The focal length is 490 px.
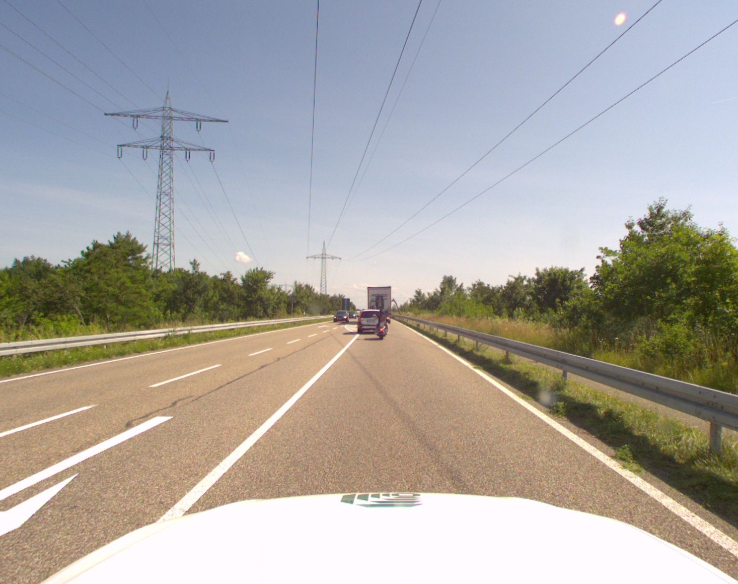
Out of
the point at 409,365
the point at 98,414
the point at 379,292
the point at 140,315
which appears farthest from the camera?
the point at 379,292

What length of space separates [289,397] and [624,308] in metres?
12.3

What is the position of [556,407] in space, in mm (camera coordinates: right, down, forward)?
(2721, 1669, 7011)

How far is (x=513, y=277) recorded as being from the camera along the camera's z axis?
56.9m

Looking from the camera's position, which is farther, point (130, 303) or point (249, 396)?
point (130, 303)

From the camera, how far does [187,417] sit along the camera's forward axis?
7.02 metres

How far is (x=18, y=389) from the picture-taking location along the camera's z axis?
9804mm

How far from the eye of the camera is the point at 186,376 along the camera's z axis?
11454mm

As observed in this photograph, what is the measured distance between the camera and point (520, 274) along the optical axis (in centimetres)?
5740

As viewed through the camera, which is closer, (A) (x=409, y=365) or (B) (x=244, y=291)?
(A) (x=409, y=365)

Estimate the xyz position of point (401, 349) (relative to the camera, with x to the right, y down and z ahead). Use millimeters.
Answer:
(1253, 2202, 18589)

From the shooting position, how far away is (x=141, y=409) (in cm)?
767

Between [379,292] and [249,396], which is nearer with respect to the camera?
[249,396]

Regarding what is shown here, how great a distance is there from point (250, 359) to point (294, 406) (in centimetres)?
789

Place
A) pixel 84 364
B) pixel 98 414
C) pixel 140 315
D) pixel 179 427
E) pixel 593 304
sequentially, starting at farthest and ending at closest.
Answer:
pixel 140 315, pixel 593 304, pixel 84 364, pixel 98 414, pixel 179 427

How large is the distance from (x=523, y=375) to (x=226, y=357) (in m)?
9.96

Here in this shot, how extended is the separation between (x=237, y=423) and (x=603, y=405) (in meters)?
5.08

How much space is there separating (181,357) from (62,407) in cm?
875

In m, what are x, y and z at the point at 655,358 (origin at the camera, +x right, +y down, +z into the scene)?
(7.05, 1.62, 11.88)

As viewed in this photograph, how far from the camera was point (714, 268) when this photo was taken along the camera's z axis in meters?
14.6

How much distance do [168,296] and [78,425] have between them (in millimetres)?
36873

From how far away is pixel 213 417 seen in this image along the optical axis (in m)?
6.91

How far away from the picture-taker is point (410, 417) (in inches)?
268
